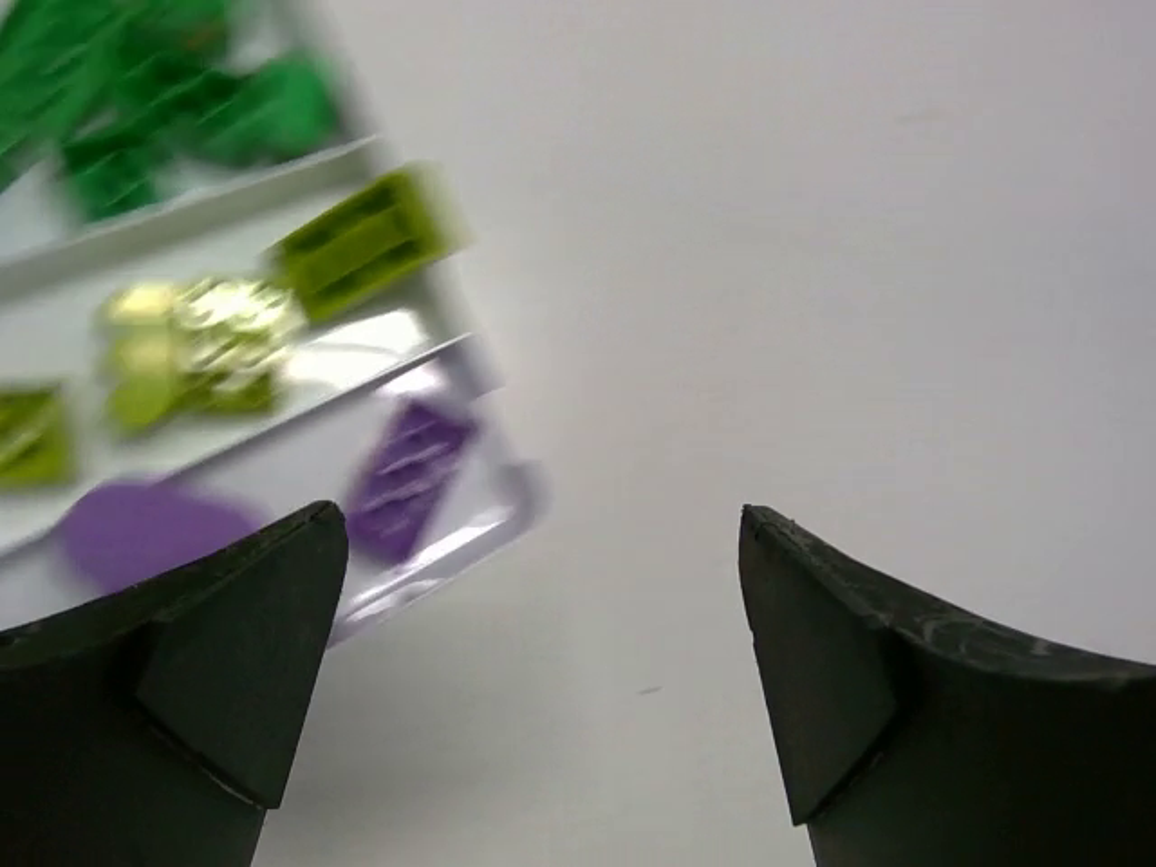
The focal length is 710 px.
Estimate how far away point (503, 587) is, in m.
0.312
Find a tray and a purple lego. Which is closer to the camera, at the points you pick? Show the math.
Tray: pixel (62, 266), depth ≈ 23.7 cm
Purple lego: pixel (416, 461), depth ≈ 27.4 cm
Compare the depths: 23.7 < 27.4
Answer: tray
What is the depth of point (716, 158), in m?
0.374
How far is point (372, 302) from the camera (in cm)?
29.2
